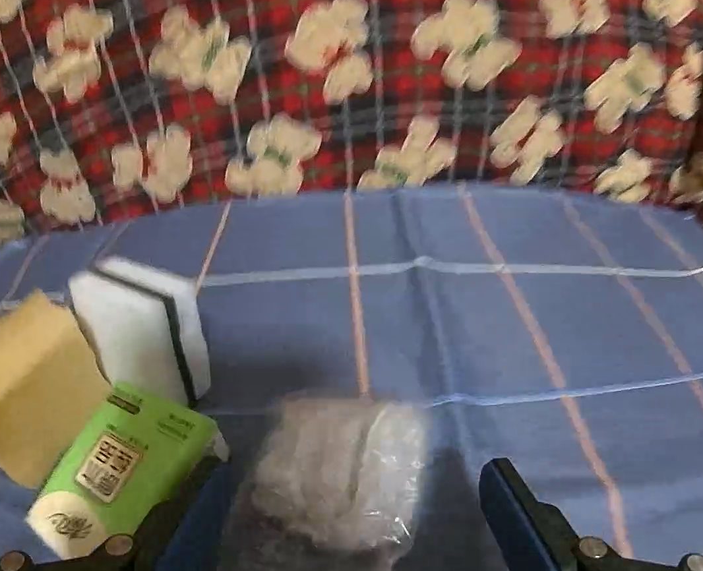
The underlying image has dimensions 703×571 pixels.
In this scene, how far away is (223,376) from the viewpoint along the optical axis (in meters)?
0.170

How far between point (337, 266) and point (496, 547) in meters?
0.170

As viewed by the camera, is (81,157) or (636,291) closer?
(636,291)

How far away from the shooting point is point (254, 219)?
285 millimetres

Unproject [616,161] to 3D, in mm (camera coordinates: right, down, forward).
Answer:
(239, -126, 304)

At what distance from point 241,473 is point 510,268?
0.610 feet

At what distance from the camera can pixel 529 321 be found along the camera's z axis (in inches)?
7.67

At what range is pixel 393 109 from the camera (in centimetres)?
28.5

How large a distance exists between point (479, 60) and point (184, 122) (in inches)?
8.69

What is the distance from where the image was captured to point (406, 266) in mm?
233

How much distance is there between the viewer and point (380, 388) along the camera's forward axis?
0.163 m

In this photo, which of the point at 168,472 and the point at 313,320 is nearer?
the point at 168,472

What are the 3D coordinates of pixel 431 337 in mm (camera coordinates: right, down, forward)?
(37, 24, 186)

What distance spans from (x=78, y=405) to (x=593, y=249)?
0.318 meters

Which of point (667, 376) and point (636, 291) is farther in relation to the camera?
point (636, 291)

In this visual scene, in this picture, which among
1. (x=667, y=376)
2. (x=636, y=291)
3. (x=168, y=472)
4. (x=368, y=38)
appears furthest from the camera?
(x=368, y=38)

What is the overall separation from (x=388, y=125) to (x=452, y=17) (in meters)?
0.100

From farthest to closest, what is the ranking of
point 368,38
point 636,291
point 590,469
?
point 368,38 → point 636,291 → point 590,469

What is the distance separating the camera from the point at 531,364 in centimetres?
17.1

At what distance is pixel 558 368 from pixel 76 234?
372 millimetres

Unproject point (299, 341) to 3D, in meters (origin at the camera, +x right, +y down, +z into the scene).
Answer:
(-0.024, 0.026, 0.187)

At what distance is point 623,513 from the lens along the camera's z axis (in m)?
0.109

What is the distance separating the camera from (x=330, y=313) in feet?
0.661
